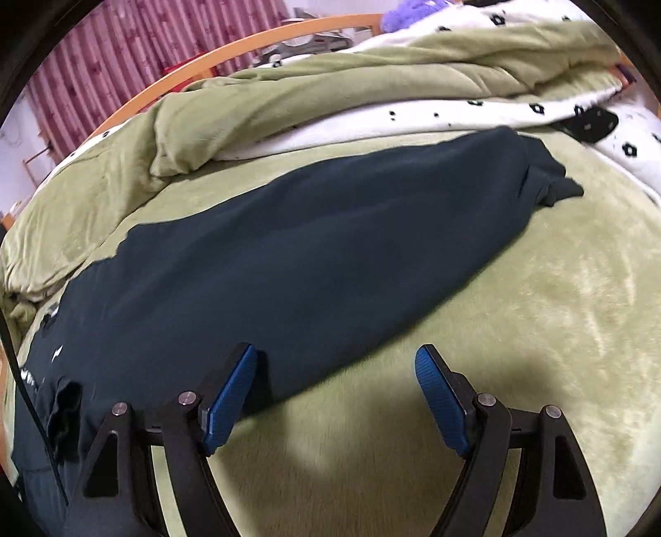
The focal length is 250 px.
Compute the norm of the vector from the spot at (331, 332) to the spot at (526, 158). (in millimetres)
206 millimetres
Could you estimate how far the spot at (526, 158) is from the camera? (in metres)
0.149 metres
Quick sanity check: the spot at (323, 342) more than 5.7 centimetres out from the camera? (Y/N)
Y
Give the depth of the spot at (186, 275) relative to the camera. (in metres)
0.167 metres
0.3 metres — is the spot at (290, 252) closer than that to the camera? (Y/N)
Y
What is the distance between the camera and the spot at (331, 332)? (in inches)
4.6 inches
